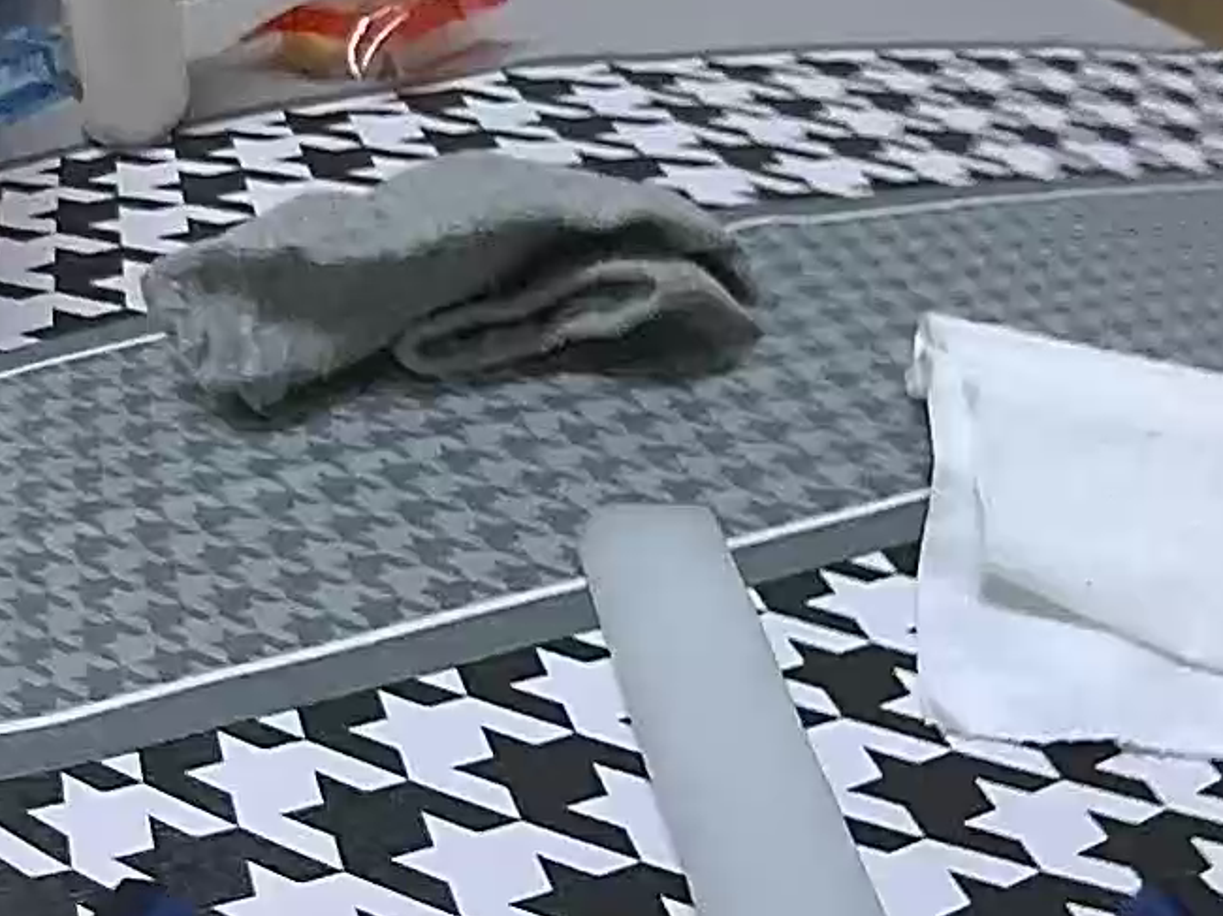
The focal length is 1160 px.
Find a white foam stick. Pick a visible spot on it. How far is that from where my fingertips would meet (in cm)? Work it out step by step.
Where the fingertips would meet: pixel (654, 857), depth ≈ 13.1 cm
White foam stick: pixel (772, 847), depth ≈ 13.9 cm
Forward = object depth − fingertip depth = 13.9 − 13.1 = 0.8 cm
Right of the fingertips ≈ 1.4 cm
Down from the fingertips ≈ 0.1 cm
Total distance = √(forward² + right² + down²) = √(0.8² + 1.4² + 0.1²) = 1.6 cm
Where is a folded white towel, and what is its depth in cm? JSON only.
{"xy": [1186, 546], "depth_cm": 18.1}
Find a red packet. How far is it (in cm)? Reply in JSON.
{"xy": [377, 29], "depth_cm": 33.7}
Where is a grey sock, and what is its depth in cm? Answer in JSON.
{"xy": [461, 292], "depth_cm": 21.7}
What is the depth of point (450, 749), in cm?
15.9
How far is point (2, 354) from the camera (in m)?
0.23
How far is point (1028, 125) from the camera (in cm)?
36.0
